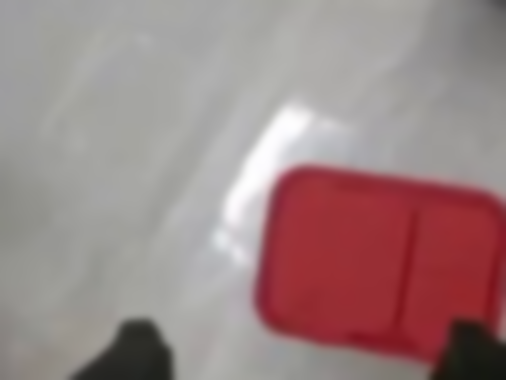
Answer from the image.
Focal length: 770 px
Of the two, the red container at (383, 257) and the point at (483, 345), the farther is the red container at (383, 257).
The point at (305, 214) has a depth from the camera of twenty centimetres.
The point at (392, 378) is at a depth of twenty-seven centimetres.
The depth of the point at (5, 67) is twenty-nine centimetres.
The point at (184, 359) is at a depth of twenty-eight centimetres.
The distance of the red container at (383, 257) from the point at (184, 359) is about eleven centimetres.
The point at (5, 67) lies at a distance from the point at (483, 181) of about eighteen centimetres.
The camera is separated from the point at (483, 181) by twenty-seven centimetres.
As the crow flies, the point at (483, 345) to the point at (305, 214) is eleven centimetres.
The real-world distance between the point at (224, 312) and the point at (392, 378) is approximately six centimetres.
